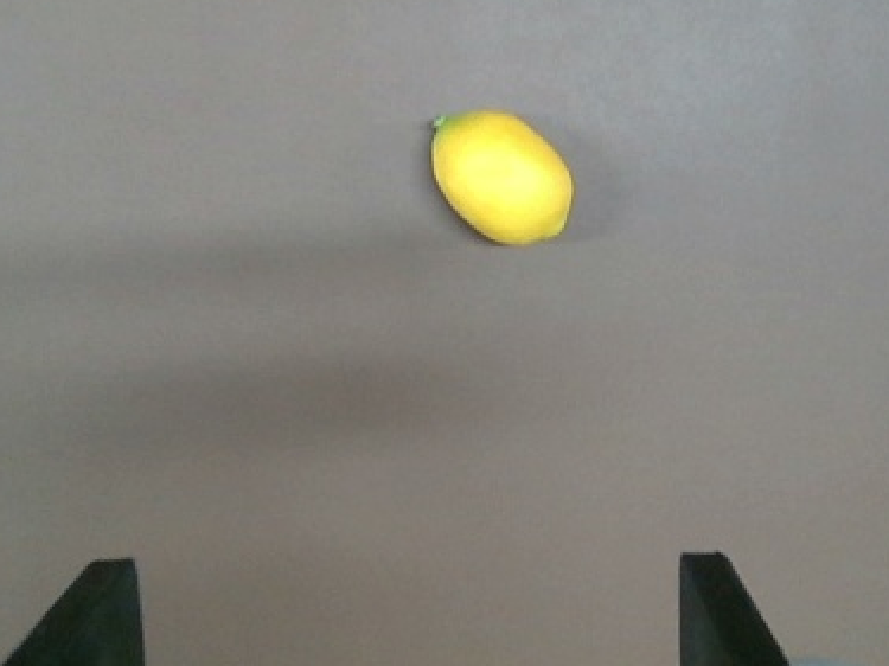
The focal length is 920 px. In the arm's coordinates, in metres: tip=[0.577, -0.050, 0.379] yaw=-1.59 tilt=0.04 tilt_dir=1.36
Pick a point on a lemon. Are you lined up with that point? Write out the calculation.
Lemon: pixel (501, 176)
Spot straight below the gripper: (471, 262)
Error right in the image ≈ 0.019 m
Error up in the image ≈ 0.053 m
Image right, in the arm's axes = (cos(yaw), sin(yaw)) = (cos(-1.59), sin(-1.59)) = (-0.019, -1.000)
Image up, in the arm's axes = (-sin(yaw), cos(yaw)) = (1.000, -0.019)
Move = error right · image right + error up · image up = 0.019 · (-0.019, -1.000) + 0.053 · (1.000, -0.019) = (0.053, -0.020) m
New position = tip + move = (0.577, -0.050) + (0.053, -0.020) = (0.630, -0.070) m
Length of the move = √(0.053² + (-0.020)²) = 0.057 m
Lined up (within 0.02 m)? 0.057 ≥ 0.02, so no
